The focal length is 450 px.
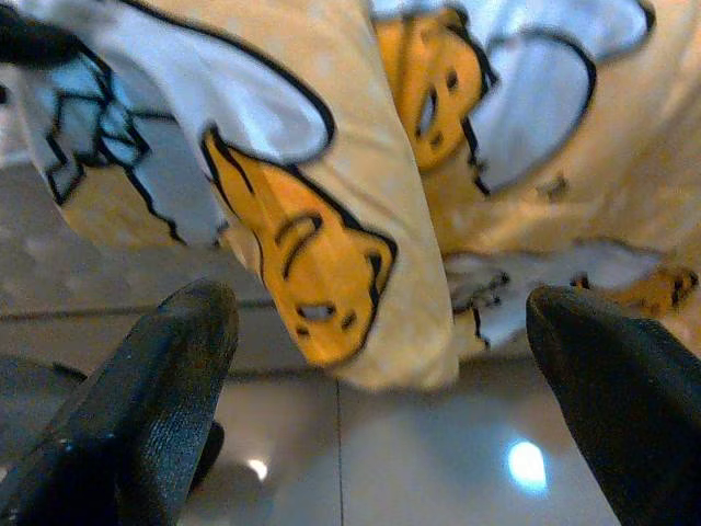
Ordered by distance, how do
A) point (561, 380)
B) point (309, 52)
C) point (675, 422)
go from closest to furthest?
point (675, 422) → point (561, 380) → point (309, 52)

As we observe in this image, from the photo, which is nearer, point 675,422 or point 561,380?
point 675,422

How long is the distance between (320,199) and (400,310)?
0.09 metres

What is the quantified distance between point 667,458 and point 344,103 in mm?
207

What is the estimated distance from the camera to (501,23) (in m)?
0.27

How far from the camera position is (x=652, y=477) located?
0.07 m

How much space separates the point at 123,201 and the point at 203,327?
27.9cm

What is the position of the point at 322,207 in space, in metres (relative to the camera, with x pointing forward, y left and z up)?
(0.248, 0.015, 0.028)

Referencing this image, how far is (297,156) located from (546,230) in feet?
0.71

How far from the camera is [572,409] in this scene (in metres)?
0.09

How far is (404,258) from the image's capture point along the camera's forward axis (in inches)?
10.44

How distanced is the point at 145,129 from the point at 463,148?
21.4cm

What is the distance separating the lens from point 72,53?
0.26 meters

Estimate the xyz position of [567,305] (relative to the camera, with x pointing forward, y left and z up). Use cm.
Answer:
(8.8, -4.4, -1.0)

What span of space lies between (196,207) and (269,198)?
96 millimetres

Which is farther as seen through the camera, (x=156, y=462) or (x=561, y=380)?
(x=561, y=380)

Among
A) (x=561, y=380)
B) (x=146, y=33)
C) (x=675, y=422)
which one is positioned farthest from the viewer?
(x=146, y=33)

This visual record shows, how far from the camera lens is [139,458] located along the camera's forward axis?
2.36 inches

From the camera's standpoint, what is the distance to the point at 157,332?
74mm

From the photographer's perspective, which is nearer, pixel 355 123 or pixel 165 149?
pixel 355 123

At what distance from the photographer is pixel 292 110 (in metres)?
0.24

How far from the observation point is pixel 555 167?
1.037 ft

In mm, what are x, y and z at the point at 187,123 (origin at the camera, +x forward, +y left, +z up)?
(275, 101, 84)
